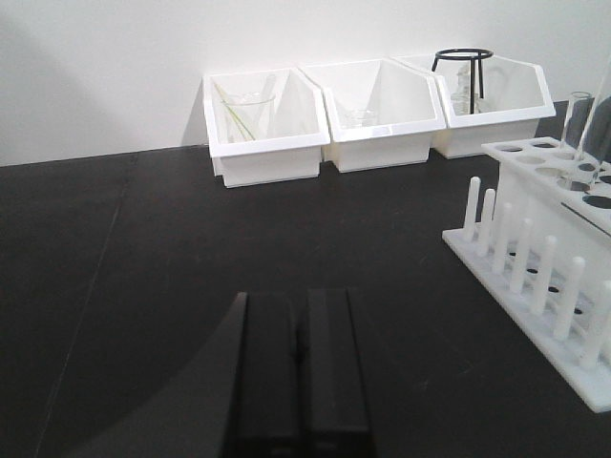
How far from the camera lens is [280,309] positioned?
0.342ft

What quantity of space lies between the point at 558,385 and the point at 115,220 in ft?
1.597

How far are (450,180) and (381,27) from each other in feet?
1.086

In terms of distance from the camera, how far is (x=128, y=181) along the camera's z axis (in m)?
0.688

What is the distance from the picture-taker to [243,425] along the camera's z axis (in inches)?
2.90

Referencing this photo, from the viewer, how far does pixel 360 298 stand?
41.1 cm

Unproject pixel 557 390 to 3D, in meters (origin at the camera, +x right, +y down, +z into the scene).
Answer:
(0.171, 0.120, 0.311)

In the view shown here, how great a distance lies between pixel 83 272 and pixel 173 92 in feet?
1.311

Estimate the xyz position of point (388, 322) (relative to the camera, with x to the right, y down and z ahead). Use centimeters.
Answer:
(7.4, 9.3, 38.1)

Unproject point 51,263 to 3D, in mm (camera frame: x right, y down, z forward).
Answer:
(-258, 58, 495)

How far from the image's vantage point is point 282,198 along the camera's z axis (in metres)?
0.602

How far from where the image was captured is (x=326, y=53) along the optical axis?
0.802 metres

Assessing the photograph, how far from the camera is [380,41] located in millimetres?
810

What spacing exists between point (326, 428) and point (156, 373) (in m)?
0.311

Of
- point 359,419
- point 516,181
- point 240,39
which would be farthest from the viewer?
point 240,39

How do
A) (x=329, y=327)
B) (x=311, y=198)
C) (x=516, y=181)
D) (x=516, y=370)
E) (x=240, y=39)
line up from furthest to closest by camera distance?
(x=240, y=39), (x=311, y=198), (x=516, y=181), (x=516, y=370), (x=329, y=327)

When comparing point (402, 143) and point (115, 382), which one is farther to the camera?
point (402, 143)

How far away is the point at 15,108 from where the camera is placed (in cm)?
74.3

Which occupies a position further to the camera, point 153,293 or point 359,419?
point 153,293

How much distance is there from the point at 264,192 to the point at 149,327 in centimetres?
27.1

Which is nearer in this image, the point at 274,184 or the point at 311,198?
the point at 311,198

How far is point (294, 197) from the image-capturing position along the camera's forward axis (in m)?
0.605

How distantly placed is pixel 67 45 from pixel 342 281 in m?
0.579
